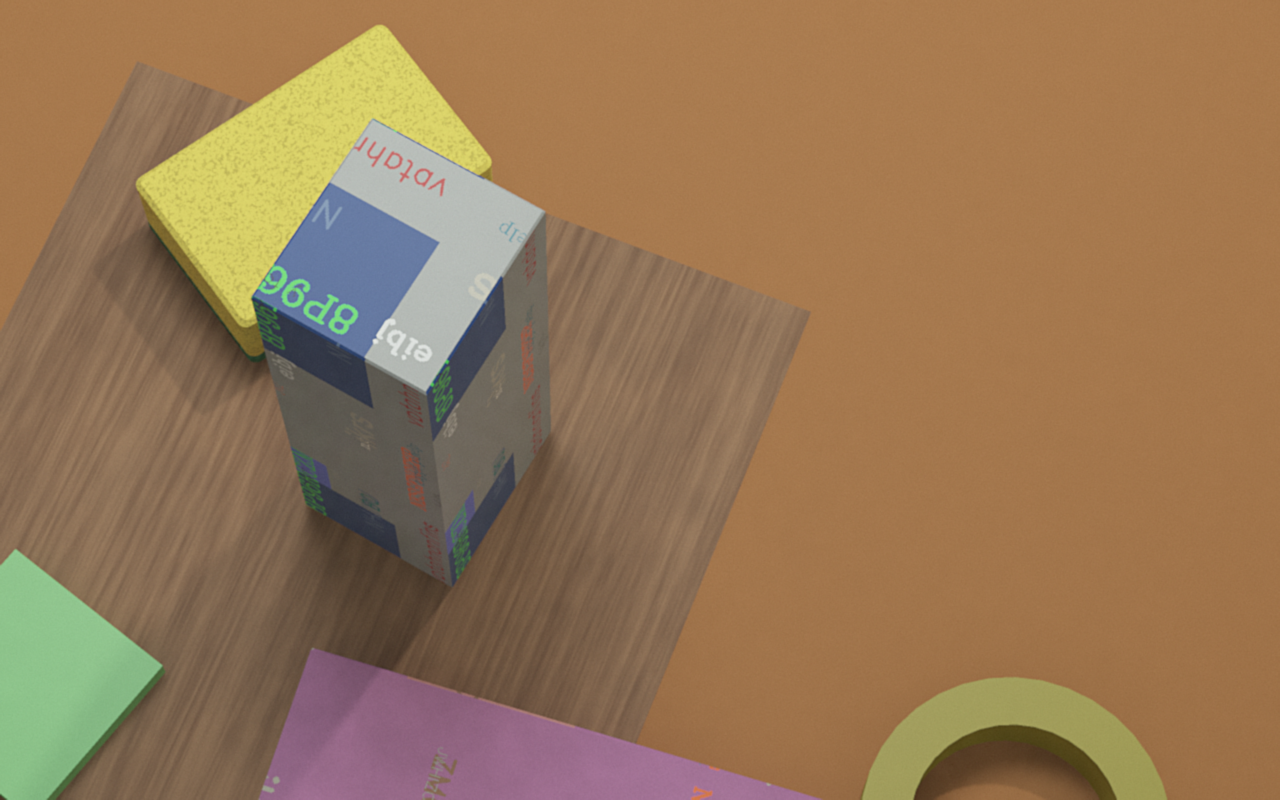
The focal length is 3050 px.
**Question:** How far away does the box at <411, 349> sit from the point where this was shot, in millimeters? A rough figure will do.
**Answer:** 945

**Question:** What is the depth value of pixel <441, 129>, in millimeters? A rough figure will do.
**Answer:** 1155

**Question:** does the camera sit more than 2000 mm from pixel <248, 327>
(Y/N)
**Answer:** N.

**Question:** What's the distance from my viewpoint to pixel <535, 331>, in millimeters? A rough figure will do.
**Answer:** 1040

**Question:** Depth to pixel <398, 432>, please. [millimeters] A rough figure will do.
**Answer:** 993

